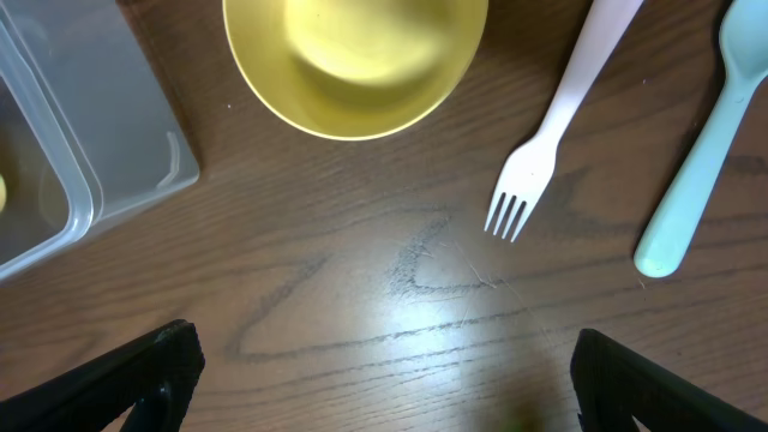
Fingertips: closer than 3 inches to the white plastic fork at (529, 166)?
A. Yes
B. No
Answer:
B. No
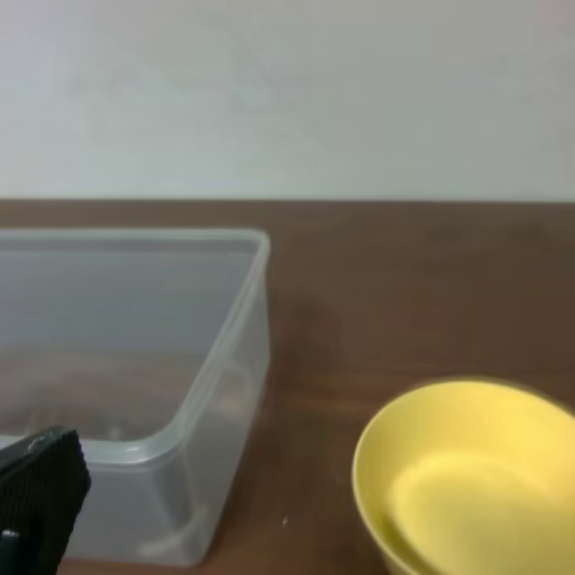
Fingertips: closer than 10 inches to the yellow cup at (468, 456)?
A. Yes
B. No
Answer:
A. Yes
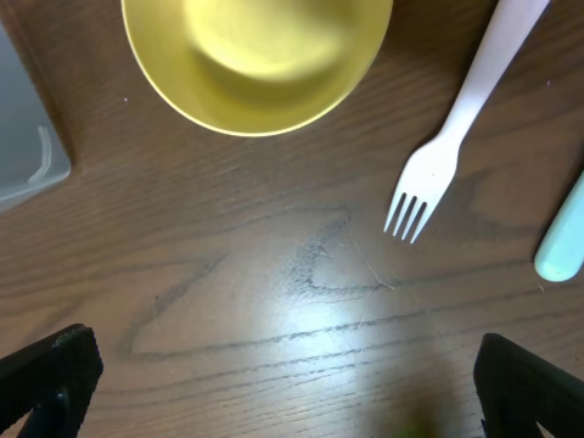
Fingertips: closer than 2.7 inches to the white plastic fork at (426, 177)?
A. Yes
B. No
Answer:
B. No
